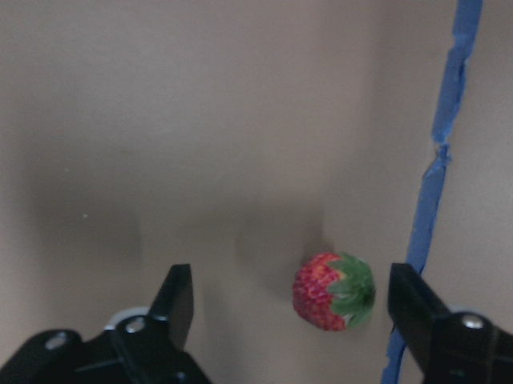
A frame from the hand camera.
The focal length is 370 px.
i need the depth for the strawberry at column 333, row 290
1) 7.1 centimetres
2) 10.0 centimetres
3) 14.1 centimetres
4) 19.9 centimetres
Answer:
3) 14.1 centimetres
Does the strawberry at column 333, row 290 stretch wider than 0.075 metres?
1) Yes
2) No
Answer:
2) No
